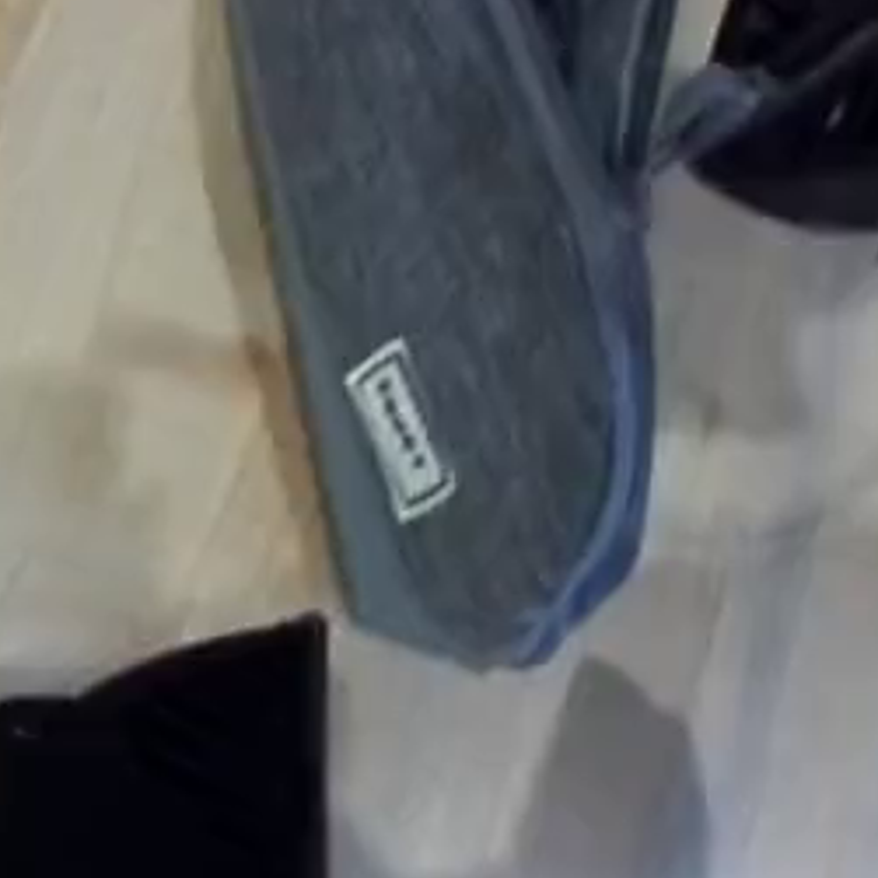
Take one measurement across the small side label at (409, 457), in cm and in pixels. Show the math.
Real size ≈ 3.8 cm
Edge pixels: (374, 359), (429, 513)
Apparent size = √((429 − 374)² + (513 − 359)²) = 164 px
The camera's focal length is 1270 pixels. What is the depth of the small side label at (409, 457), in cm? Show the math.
Distance = focal length × real size / apparent size = 1270 × 3.8 / 164 = 29.4 cm
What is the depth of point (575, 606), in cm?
28.3
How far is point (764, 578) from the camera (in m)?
0.353
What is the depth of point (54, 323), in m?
0.322
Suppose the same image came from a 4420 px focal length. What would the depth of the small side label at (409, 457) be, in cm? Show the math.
Distance = focal length × real size / apparent size = 4420 × 3.8 / 164 = 102.4 cm
